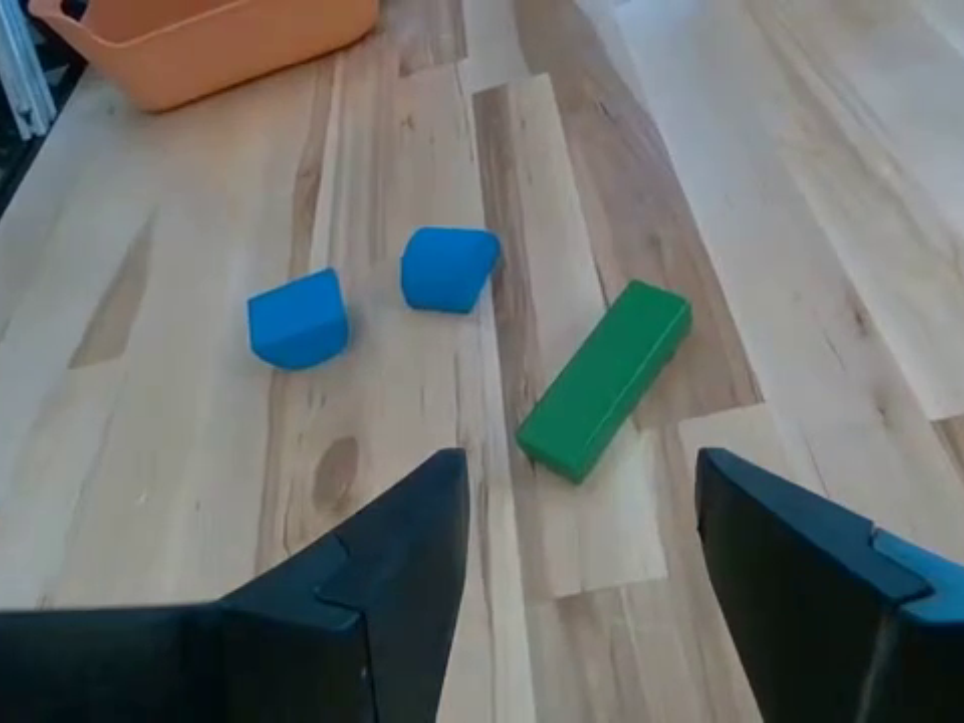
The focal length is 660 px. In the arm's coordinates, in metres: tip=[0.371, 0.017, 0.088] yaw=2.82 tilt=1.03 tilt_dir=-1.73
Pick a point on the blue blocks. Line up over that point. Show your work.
Blue blocks: pixel (298, 320)
Going straight down, the gripper lands at: (652, 632)
Gap right in the picture ~ -0.124 m
Gap up in the picture ~ 0.119 m
Picture right, in the arm's axes = (cos(yaw), sin(yaw)) = (cos(2.82), sin(2.82)) = (-0.949, 0.316)
Picture up, in the arm's axes = (-sin(yaw), cos(yaw)) = (-0.316, -0.949)
Move = gap right * picture right + gap up * picture up = -0.124 * (-0.949, 0.316) + 0.119 * (-0.316, -0.949) = (0.080, -0.152) m
New position = tip + move = (0.371, 0.017) + (0.080, -0.152) = (0.451, -0.135) m
Distance to move = sqrt(0.080**2 + (-0.152)**2) = 0.172 m
Lined up before the move (within 0.02 m)? 0.172 >= 0.02, so no
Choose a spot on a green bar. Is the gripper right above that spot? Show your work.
Green bar: pixel (605, 378)
Going straight down, the gripper lands at: (652, 632)
Gap right in the picture ~ -0.006 m
Gap up in the picture ~ 0.078 m
Picture right, in the arm's axes = (cos(yaw), sin(yaw)) = (cos(2.82), sin(2.82)) = (-0.949, 0.316)
Picture up, in the arm's axes = (-sin(yaw), cos(yaw)) = (-0.316, -0.949)
Move = gap right * picture right + gap up * picture up = -0.006 * (-0.949, 0.316) + 0.078 * (-0.316, -0.949) = (-0.019, -0.076) m
New position = tip + move = (0.371, 0.017) + (-0.019, -0.076) = (0.352, -0.059) m
Distance to move = sqrt((-0.019)**2 + (-0.076)**2) = 0.078 m
Lined up (within 0.02 m)? 0.078 >= 0.02, so no
